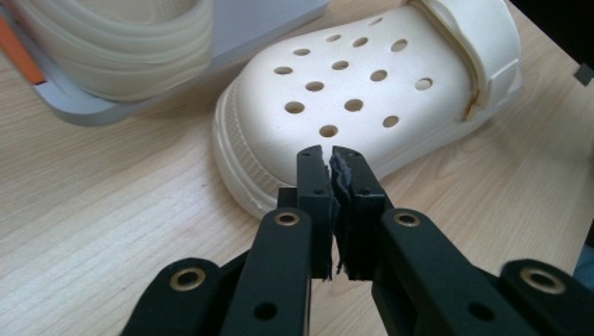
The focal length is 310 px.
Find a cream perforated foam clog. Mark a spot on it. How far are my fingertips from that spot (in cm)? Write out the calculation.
Where the fingertips would meet: pixel (324, 173), depth ~ 11.2 cm
Cream perforated foam clog: pixel (383, 86), depth ~ 16.1 cm
Forward = object depth - fingertip depth = 16.1 - 11.2 = 4.9 cm
Right of the fingertips ~ 3.6 cm
Down from the fingertips ~ -4.6 cm
Total distance = sqrt(forward**2 + right**2 + down**2) = sqrt(4.9**2 + 3.6**2 + (-4.6)**2) = 7.6 cm
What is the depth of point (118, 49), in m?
0.14
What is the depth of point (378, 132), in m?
0.15
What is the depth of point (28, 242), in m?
0.14
